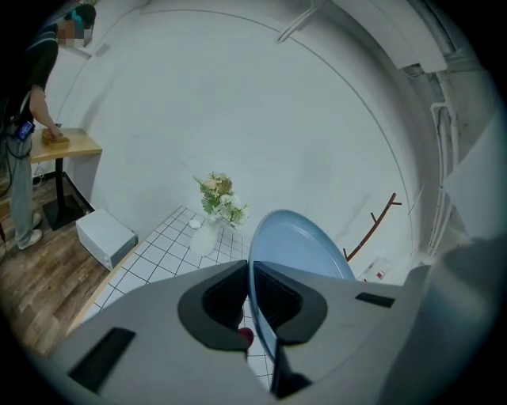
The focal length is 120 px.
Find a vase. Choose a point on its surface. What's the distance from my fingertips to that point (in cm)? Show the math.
Where the fingertips would meet: at (258, 256), depth ≈ 11.0 cm
Vase: at (204, 238), depth ≈ 41.6 cm
Ahead = object depth - fingertip depth = 41.6 - 11.0 = 30.6 cm
Right of the fingertips ≈ -17.8 cm
Down from the fingertips ≈ 8.3 cm
Total distance = √(ahead² + right² + down²) = √(30.6² + (-17.8)² + 8.3²) = 36.4 cm
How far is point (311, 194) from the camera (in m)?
0.74
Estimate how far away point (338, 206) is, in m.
0.79
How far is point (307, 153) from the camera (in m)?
0.65
